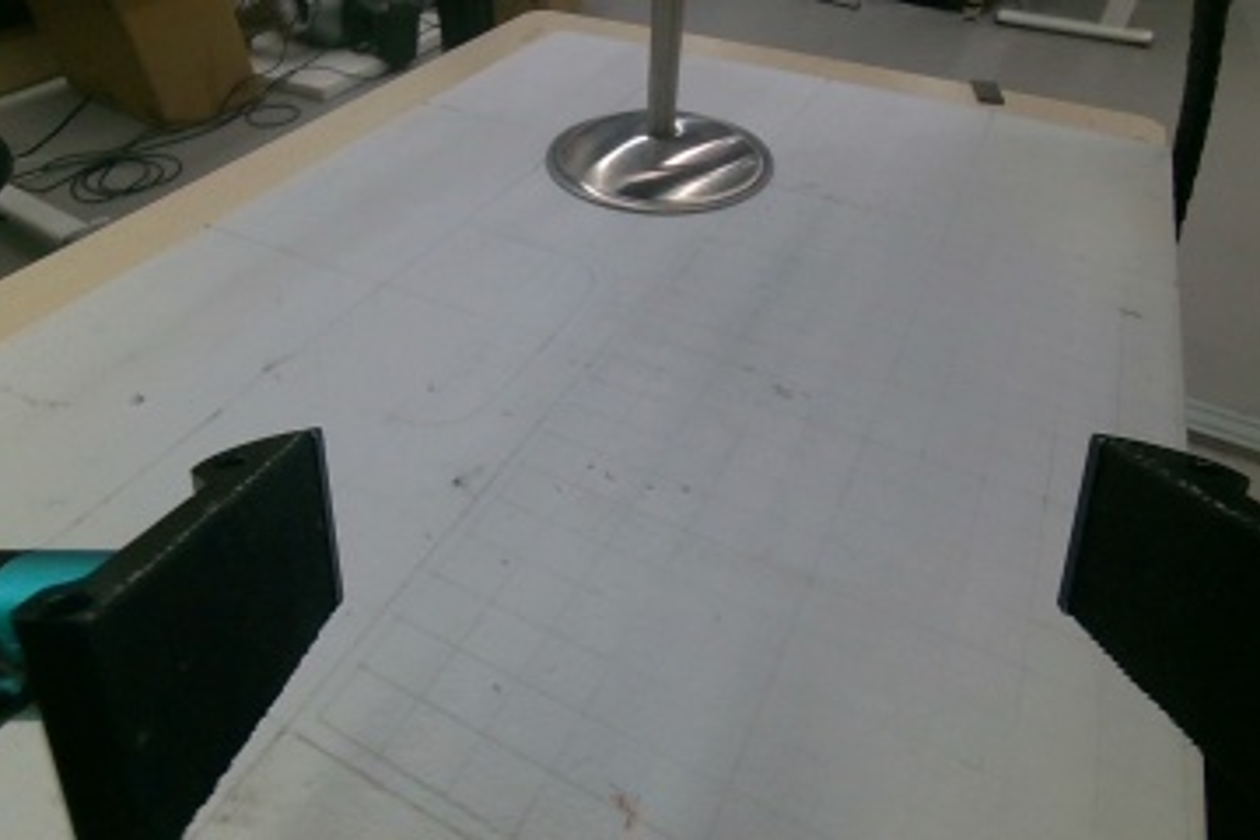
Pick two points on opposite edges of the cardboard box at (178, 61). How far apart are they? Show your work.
Actual span ≈ 51.9 cm
Endpoints: (61, 61), (246, 61)
Span in pixels = 246 - 61 = 185 px
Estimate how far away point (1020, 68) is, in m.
2.386
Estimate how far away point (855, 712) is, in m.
0.233
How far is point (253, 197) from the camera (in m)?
0.461
